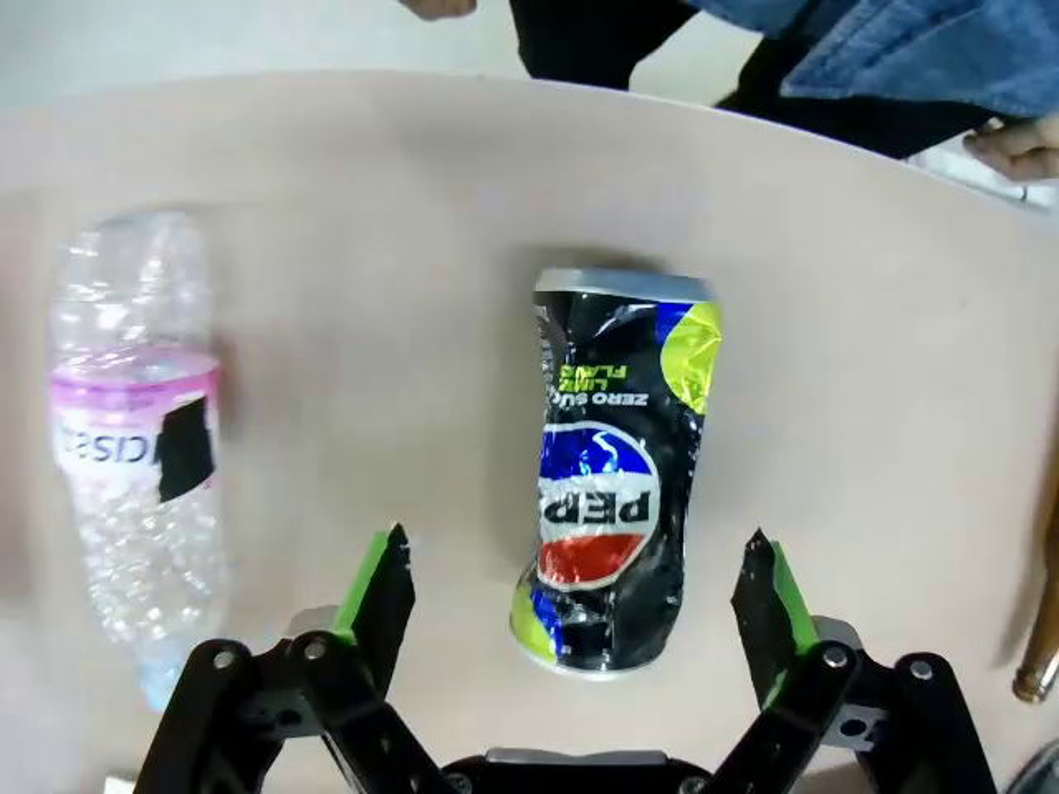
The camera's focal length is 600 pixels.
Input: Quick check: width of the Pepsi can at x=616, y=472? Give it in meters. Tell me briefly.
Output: Somewhere near 0.041 m.
